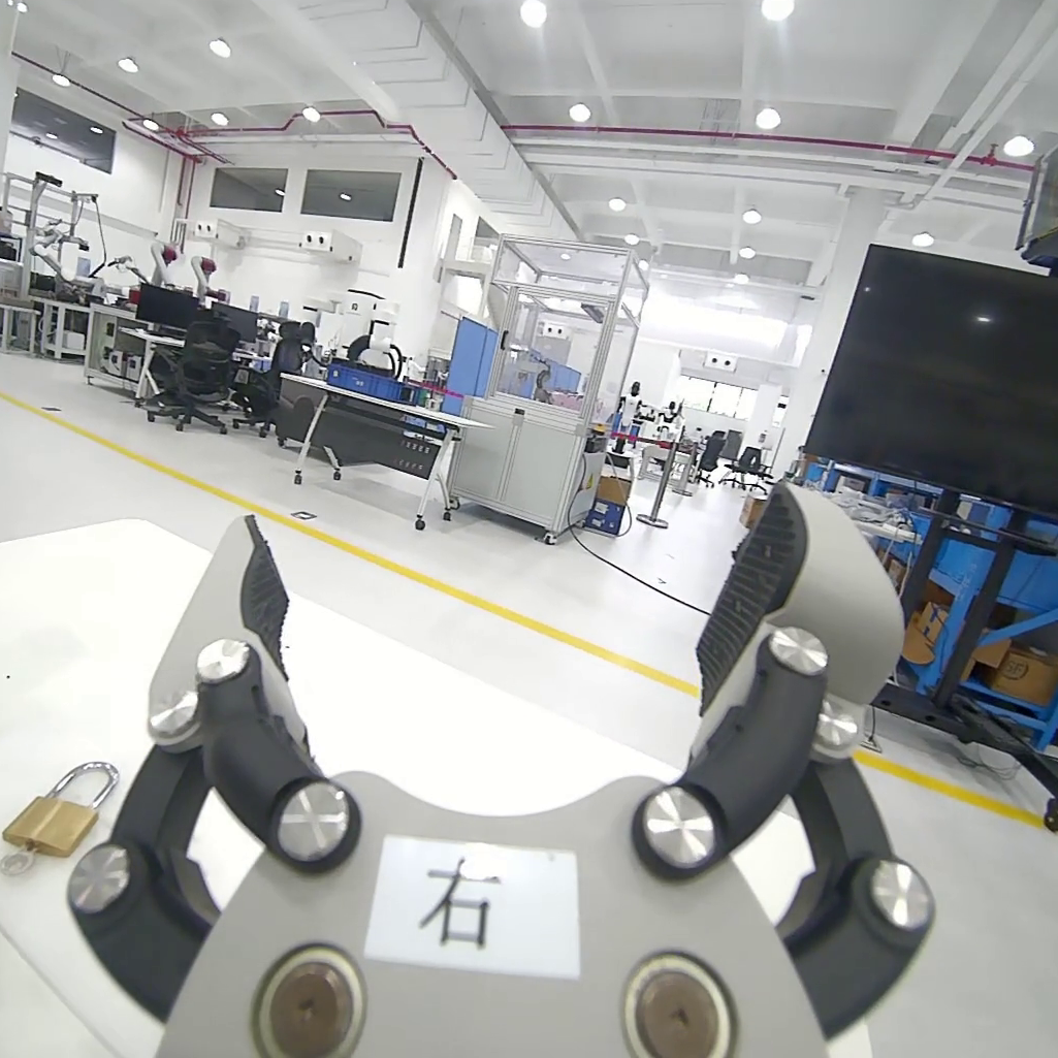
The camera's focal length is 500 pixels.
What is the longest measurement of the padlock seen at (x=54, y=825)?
Maybe 73 mm.
